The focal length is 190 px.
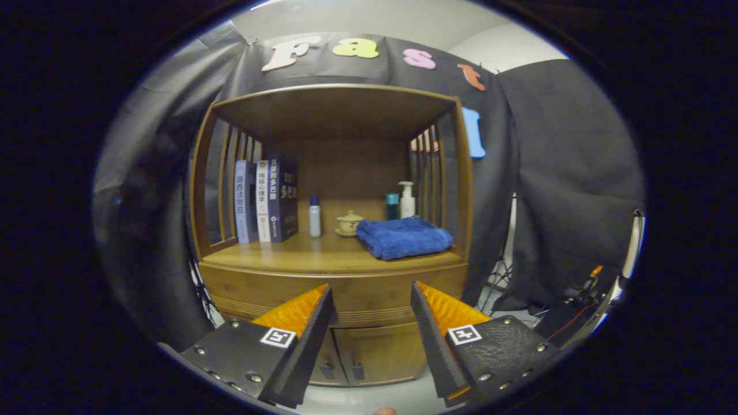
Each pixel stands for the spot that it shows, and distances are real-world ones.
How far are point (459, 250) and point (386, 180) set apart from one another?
39.9cm

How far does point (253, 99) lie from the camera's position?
0.865 feet

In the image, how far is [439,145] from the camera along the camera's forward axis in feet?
1.383

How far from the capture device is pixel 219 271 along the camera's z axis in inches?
10.04

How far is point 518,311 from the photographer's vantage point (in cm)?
82.5

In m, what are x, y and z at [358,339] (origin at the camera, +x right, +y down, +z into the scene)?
(-0.032, 0.306, 0.321)

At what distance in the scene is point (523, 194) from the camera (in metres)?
0.835

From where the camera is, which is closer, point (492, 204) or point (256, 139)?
point (256, 139)

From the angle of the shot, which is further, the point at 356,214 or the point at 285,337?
the point at 356,214

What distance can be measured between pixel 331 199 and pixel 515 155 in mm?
1049

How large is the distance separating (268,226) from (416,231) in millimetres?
384

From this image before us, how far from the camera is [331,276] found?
0.292 metres

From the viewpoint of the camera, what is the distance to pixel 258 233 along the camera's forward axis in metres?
0.481

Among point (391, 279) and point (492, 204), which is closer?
point (391, 279)

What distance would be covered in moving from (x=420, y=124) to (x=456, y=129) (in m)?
0.170

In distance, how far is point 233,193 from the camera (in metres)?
0.400

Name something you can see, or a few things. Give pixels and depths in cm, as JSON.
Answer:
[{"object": "blue towel", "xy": [403, 237], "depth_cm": 35.4}, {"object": "countertop", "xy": [300, 253], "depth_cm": 38.1}, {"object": "cabinet", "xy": [334, 282], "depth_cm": 29.2}]

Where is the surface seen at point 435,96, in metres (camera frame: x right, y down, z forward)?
(0.131, -0.290, 0.311)
